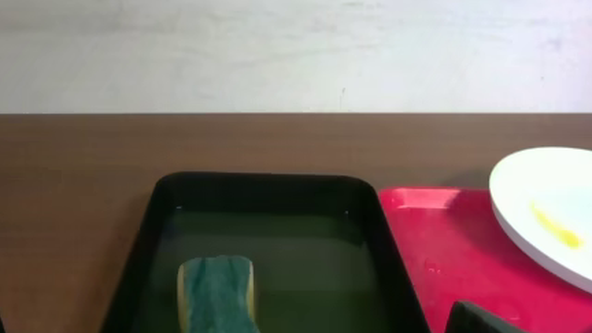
Mirror this picture across its vertical midline: is the red tray near (x=466, y=263) now right or left of centre?
left
Which image half, right or left, should the arm drop a lid in so it shares a side with the part of the white plate near (x=578, y=199)?
right
